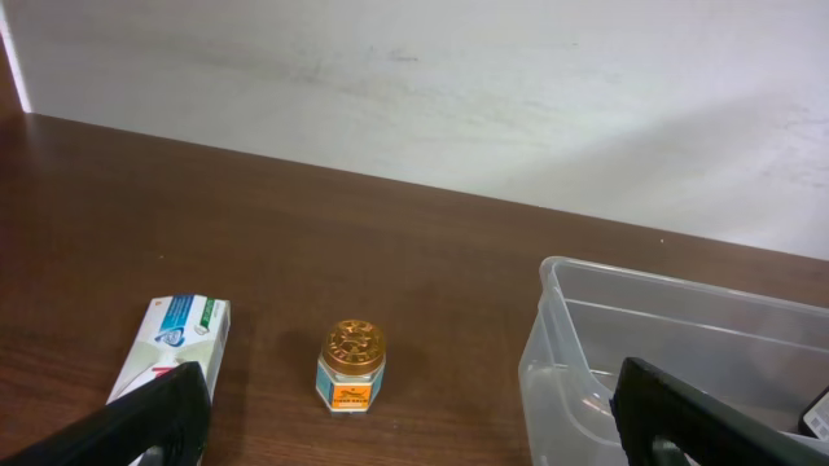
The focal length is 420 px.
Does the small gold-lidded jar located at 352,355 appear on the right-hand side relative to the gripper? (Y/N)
N
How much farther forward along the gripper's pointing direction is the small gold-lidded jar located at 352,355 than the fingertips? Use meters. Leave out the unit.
0.126
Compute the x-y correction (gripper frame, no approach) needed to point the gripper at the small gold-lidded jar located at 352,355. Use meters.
0.038 to the left, then 0.106 down
